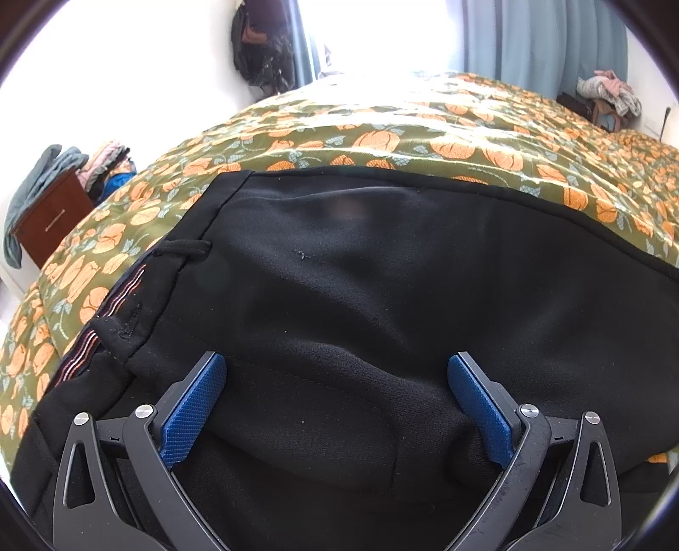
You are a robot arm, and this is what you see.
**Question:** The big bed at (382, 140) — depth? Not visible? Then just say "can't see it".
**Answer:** 228 mm

